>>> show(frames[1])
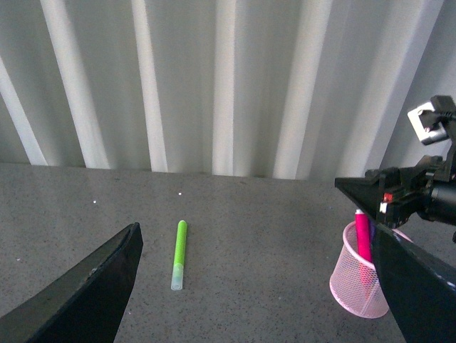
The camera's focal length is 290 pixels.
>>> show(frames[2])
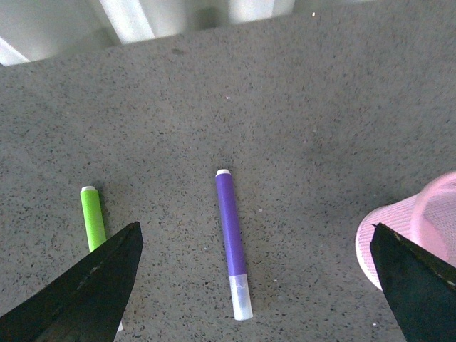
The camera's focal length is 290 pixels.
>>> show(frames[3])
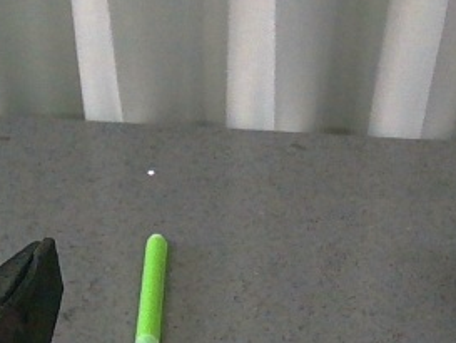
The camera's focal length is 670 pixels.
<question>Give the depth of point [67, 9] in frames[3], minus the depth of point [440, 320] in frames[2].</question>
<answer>56.6 cm.</answer>
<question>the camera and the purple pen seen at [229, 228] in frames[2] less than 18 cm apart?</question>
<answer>Nope.</answer>
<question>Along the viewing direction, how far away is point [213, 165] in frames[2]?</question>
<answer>28.9 cm.</answer>
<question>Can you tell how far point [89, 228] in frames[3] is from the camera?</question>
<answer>54.2 cm.</answer>
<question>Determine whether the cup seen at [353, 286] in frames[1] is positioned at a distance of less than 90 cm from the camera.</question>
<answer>Yep.</answer>
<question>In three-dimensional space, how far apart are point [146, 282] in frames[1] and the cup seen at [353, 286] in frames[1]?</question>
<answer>28.2 cm.</answer>
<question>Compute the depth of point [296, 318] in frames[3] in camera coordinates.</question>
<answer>46.6 cm.</answer>
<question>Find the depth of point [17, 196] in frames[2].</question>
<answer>28.2 cm.</answer>
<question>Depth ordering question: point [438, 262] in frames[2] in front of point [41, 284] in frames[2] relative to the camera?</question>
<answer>Yep.</answer>
